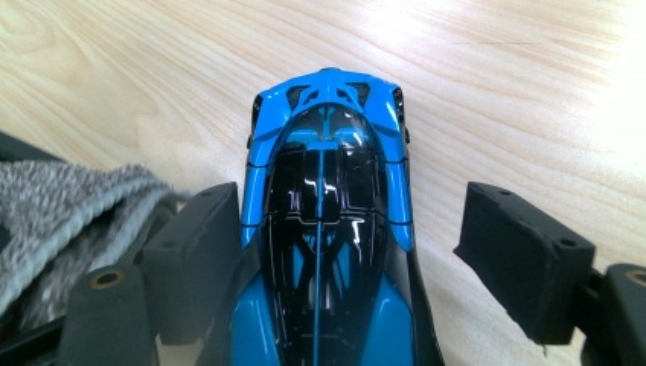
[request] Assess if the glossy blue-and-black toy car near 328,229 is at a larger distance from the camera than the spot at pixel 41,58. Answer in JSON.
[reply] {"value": false}
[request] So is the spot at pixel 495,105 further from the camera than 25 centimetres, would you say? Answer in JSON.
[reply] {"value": false}
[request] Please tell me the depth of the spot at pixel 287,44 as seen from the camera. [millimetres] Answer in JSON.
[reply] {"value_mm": 204}
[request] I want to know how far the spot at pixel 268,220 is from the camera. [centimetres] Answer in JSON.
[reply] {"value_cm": 9.8}
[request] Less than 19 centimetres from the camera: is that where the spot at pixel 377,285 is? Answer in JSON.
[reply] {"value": true}
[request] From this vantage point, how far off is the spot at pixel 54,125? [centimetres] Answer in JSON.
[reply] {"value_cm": 19.3}
